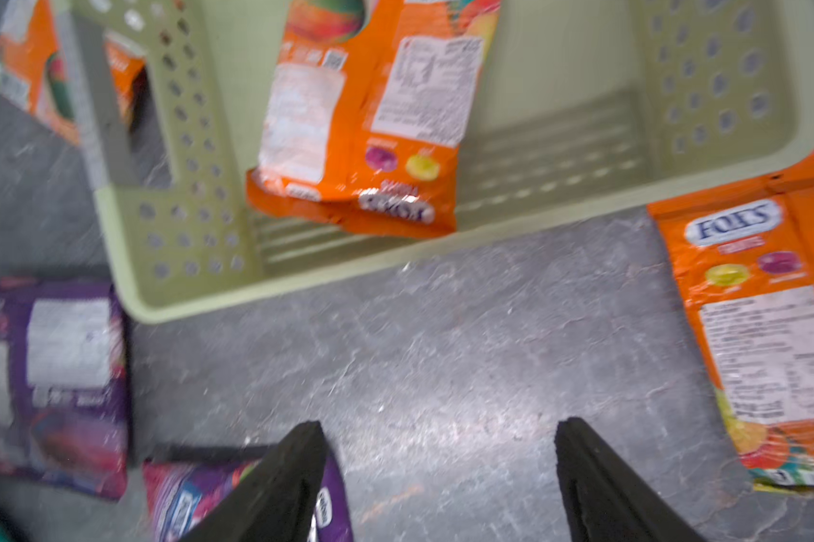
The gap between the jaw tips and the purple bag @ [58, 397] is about 323mm.
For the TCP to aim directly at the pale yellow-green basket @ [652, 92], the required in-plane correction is 120mm right and 88mm up.
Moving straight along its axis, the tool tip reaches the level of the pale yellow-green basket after 144mm.
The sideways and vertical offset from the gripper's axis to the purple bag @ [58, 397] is 286mm left and 102mm down.
